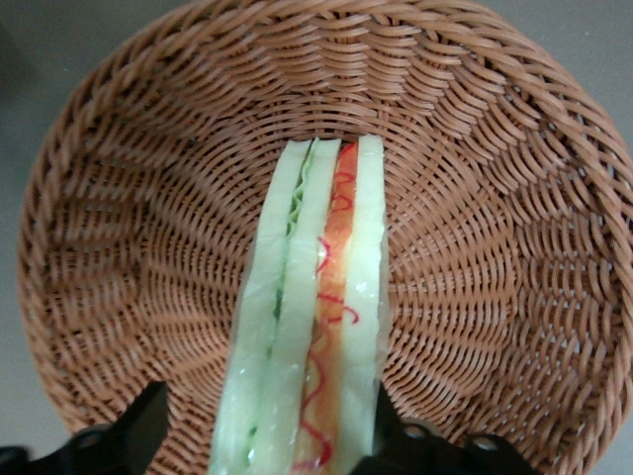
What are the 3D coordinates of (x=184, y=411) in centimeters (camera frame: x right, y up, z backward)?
(-8.4, -10.5, -23.8)

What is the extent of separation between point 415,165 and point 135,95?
0.135 metres

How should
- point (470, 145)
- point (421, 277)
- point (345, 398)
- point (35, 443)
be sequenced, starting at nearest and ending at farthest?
point (345, 398), point (470, 145), point (421, 277), point (35, 443)

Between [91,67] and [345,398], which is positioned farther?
[91,67]

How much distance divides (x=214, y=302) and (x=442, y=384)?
0.467ft

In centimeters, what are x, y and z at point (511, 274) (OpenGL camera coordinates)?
(10.3, -1.7, -20.5)

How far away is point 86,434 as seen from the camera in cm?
10.1

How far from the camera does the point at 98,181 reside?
0.188 m

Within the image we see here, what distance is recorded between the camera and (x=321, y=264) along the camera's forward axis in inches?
5.54

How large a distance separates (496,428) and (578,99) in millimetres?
172

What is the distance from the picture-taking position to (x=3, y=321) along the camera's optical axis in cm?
25.6

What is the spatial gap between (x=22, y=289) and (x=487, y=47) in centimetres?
23.5

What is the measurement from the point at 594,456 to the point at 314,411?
148mm

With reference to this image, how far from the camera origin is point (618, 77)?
0.635ft

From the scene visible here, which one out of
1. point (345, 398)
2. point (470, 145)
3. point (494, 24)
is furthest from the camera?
point (470, 145)

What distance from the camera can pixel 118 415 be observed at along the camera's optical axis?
0.711ft

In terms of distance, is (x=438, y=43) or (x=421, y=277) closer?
(x=438, y=43)

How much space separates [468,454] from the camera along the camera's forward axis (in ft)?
0.313

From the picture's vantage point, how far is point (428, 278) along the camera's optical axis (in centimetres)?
20.8

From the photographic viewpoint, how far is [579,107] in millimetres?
147

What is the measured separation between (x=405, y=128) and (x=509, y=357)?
0.142m

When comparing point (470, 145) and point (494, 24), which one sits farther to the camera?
point (470, 145)

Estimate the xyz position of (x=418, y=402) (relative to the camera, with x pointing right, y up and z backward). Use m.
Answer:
(0.060, -0.096, -0.229)
